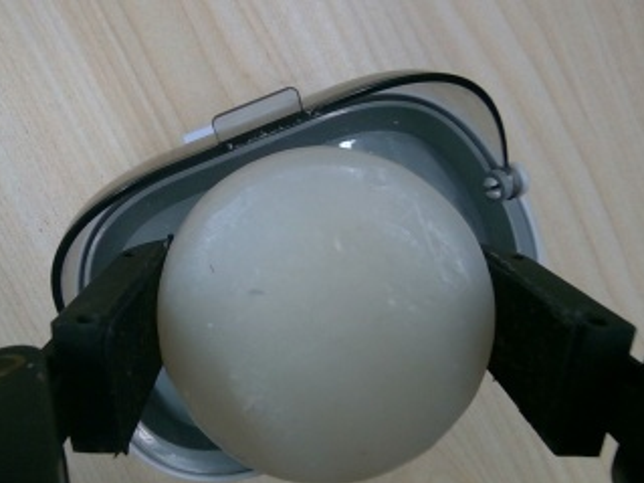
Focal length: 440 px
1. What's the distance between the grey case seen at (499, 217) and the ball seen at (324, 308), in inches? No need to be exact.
3 inches
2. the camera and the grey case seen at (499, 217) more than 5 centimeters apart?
Yes
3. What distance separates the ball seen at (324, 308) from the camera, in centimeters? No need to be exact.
8 centimeters
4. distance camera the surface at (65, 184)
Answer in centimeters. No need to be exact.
15 centimeters
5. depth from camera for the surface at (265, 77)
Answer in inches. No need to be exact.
6 inches
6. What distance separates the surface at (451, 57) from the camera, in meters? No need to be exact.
0.17 meters
